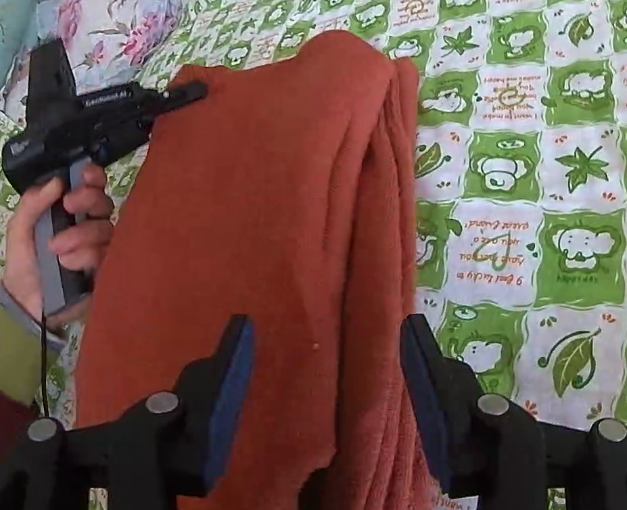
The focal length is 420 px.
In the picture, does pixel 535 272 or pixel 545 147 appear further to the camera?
pixel 545 147

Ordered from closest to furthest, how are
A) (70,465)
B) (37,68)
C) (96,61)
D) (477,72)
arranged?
(70,465) → (477,72) → (37,68) → (96,61)

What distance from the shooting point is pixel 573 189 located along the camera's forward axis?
0.531 ft

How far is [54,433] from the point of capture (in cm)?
6.7

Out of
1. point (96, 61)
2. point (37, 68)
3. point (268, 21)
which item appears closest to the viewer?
point (37, 68)

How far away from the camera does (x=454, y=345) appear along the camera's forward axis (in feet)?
0.559

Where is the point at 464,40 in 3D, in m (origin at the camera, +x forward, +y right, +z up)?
(0.234, 0.099, 0.140)

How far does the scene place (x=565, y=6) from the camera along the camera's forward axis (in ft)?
0.623

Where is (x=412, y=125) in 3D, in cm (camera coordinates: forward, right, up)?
(22.0, 5.5, 7.2)

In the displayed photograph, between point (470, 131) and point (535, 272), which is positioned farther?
point (470, 131)

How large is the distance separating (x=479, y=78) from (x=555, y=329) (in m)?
0.154

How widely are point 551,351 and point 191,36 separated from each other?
551 millimetres

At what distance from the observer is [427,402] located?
0.285 ft

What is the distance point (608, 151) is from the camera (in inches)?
6.22

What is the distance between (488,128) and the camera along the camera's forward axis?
203mm

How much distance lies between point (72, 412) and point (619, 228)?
0.418m

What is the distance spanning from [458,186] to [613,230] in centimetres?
8.1

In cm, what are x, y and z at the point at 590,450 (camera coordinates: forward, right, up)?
(6.3, 5.5, -4.1)

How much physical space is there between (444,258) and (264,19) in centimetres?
33.5

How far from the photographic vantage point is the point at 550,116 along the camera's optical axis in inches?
7.25

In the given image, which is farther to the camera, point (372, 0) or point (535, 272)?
point (372, 0)

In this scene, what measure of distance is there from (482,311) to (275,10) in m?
0.369

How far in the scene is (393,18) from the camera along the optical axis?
0.276 metres
